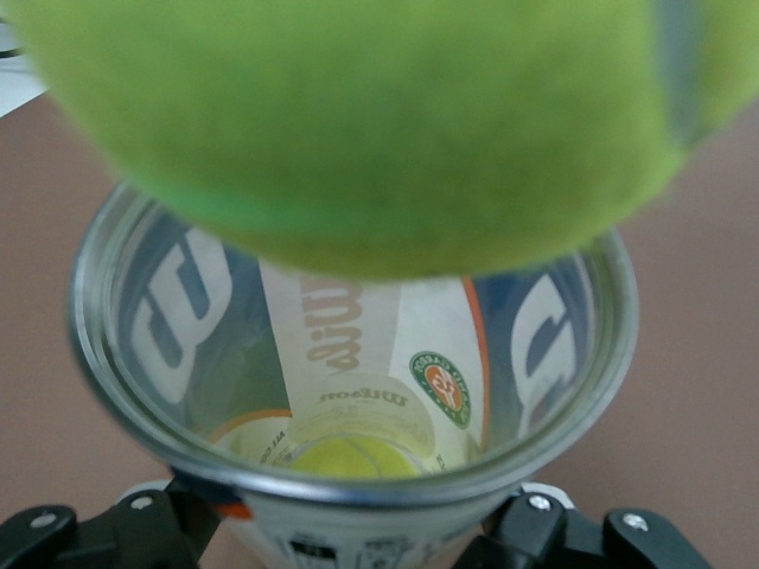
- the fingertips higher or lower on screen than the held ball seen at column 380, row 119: lower
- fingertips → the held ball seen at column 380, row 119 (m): 0.123
